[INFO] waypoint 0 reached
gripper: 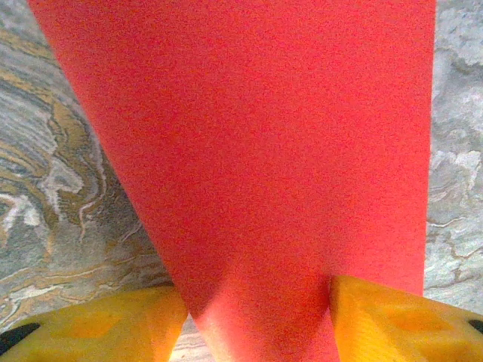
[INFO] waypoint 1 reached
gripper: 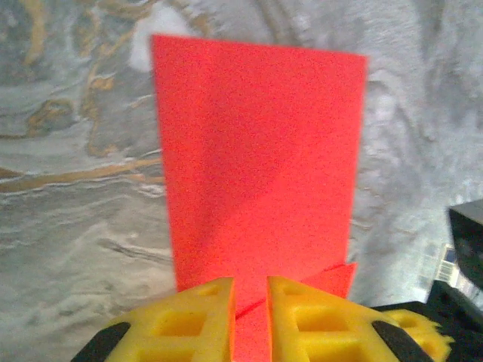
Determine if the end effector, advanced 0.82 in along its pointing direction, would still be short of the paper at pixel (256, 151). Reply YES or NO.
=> YES
